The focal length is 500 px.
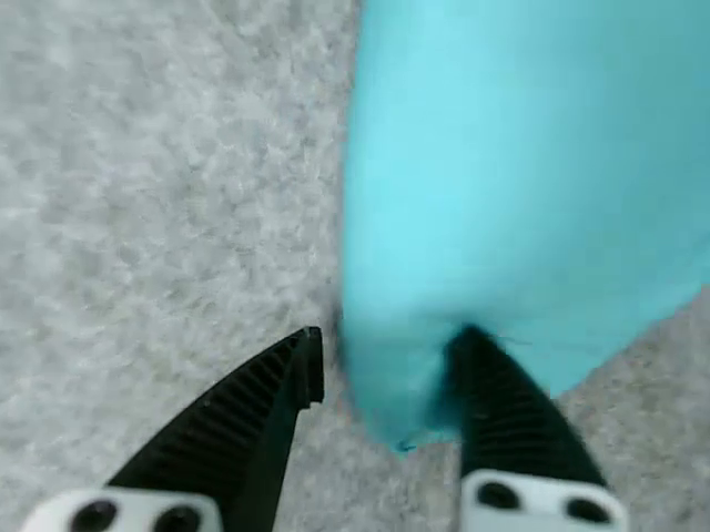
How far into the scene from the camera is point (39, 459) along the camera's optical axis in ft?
0.49

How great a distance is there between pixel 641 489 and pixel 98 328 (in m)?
0.16

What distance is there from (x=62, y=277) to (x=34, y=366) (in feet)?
0.10

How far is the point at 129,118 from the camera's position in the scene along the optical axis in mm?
112

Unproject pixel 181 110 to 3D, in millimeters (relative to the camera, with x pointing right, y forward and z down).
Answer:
(-35, 112, -33)

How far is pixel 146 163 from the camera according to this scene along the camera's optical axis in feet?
0.38

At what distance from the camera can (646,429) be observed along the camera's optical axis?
140mm

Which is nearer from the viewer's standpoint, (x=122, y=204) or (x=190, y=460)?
(x=190, y=460)

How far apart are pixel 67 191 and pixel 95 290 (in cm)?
2.6

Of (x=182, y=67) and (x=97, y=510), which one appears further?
(x=182, y=67)

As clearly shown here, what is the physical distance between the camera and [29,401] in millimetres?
142

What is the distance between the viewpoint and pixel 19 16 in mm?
105

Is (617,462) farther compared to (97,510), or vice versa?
(617,462)

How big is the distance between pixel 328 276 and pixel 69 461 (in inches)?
3.78

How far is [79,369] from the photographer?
0.452 ft

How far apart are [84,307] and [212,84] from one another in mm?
67

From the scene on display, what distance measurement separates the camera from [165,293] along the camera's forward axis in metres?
0.13

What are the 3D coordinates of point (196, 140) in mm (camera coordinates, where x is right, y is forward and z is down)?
(-32, 114, -27)

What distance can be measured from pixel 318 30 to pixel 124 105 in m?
0.04

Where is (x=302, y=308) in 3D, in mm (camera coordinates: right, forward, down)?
(-10, 132, 12)

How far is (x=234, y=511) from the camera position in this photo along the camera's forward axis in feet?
0.26
